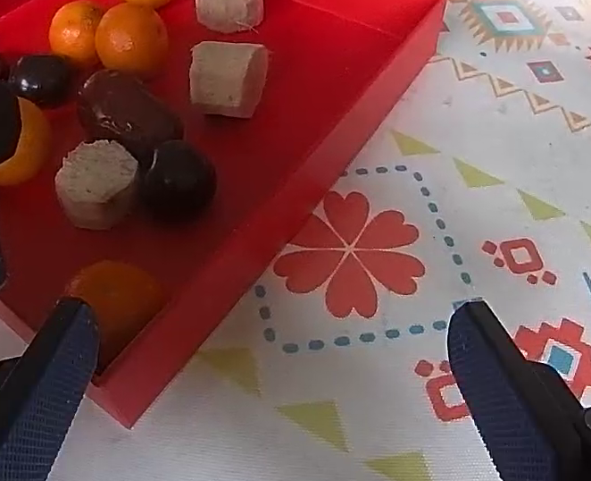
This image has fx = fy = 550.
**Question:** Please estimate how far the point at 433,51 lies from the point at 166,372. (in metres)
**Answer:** 0.208 metres.

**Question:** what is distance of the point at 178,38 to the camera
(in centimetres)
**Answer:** 26.7 centimetres.

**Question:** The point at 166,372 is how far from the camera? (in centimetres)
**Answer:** 15.7 centimetres.

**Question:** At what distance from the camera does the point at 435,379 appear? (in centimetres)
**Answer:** 16.8 centimetres.

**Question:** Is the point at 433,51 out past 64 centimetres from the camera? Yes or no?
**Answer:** No.

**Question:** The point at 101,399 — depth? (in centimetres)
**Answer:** 13.6 centimetres.

